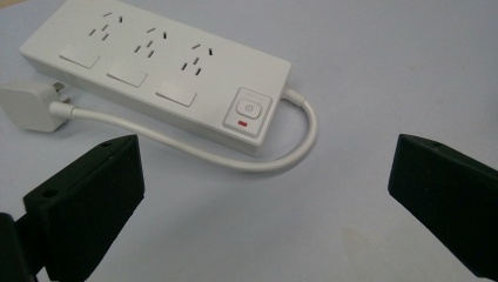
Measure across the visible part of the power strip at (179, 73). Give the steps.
True size ~ 21.4 cm
Edge pixels: (44, 22), (275, 110)
Size in pixels = sqrt((275 - 44)**2 + (110 - 22)**2) = 247 px
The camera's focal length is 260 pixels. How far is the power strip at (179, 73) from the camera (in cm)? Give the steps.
Distance = focal length * true size / size in pixels = 260 * 21.4 / 247 = 22.5 cm
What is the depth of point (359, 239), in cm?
19.2
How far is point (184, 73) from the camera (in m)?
0.211
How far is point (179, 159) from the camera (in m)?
0.207
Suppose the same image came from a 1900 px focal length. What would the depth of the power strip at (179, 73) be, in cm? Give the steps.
Distance = focal length * true size / size in pixels = 1900 * 21.4 / 247 = 164.6 cm
